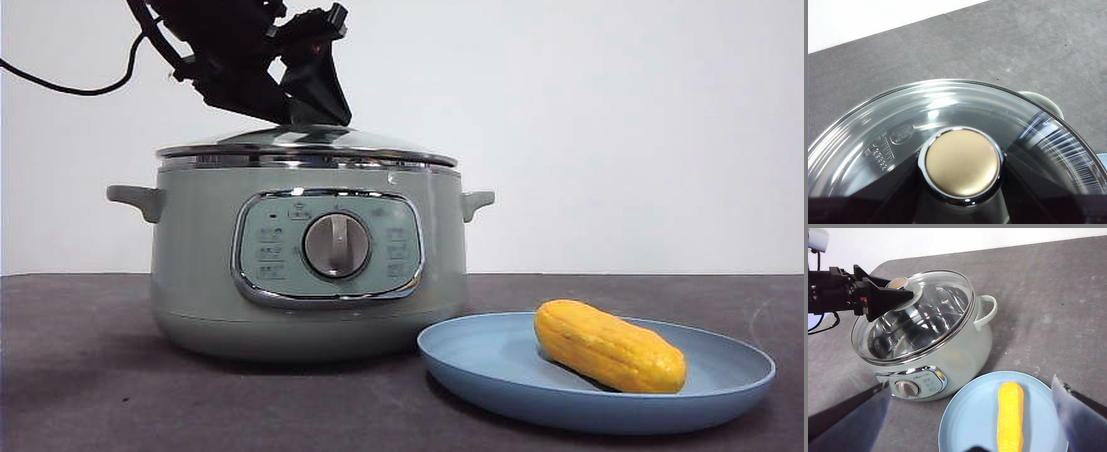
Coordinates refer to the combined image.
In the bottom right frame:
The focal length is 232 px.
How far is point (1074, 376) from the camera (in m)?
0.401
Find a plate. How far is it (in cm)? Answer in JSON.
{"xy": [964, 425], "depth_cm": 39.7}
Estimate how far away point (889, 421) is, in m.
0.453
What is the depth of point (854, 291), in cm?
34.5
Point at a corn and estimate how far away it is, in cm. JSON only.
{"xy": [1009, 422], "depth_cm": 34.2}
